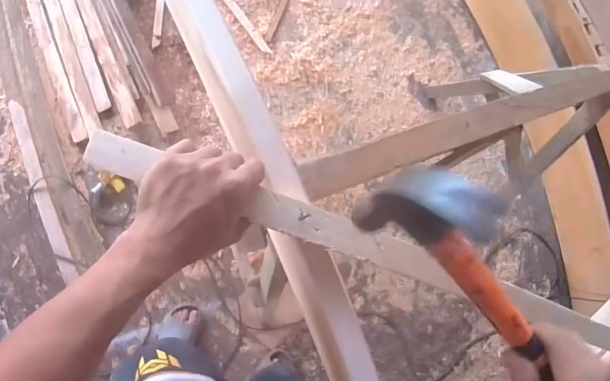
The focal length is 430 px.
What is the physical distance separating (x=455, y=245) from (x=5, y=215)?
139.1 centimetres

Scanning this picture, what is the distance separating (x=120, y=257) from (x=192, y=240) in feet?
0.205

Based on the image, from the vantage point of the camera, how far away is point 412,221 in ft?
0.884

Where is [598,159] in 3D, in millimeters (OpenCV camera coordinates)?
(1354, -172, 1641)

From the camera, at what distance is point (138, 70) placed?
1.287 metres

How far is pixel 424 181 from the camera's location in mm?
260

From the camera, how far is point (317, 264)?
1.335 ft

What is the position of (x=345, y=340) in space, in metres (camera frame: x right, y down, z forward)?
(0.042, 0.143, 0.401)

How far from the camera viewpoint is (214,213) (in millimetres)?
348

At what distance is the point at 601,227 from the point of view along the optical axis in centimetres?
152.8

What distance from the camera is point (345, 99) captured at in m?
1.531

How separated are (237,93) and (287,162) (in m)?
0.084

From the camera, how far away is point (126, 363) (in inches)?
26.91

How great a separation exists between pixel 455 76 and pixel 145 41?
3.987 ft

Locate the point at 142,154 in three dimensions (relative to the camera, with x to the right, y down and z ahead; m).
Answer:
(-0.145, -0.035, 0.370)

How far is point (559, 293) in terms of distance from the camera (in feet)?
5.550
